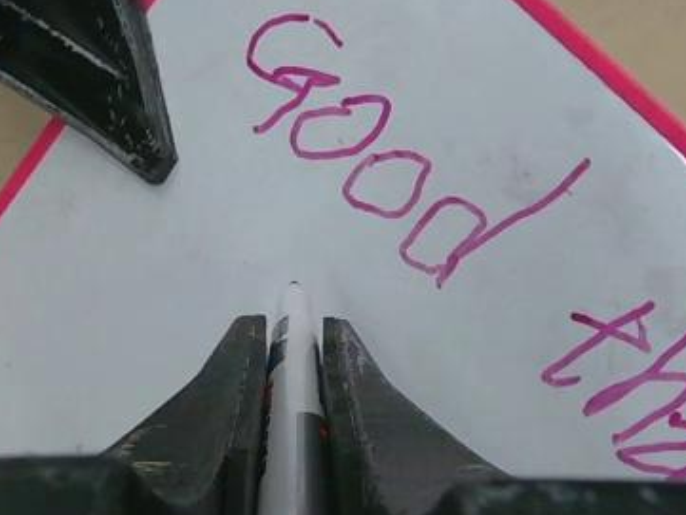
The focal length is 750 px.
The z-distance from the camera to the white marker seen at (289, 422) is 11.0 cm.
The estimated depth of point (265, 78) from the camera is 23.5 cm.
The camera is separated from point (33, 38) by 24.5 cm.
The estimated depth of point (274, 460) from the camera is 10.1 cm.
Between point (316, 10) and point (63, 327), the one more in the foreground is point (316, 10).
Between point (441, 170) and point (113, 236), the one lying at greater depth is point (113, 236).
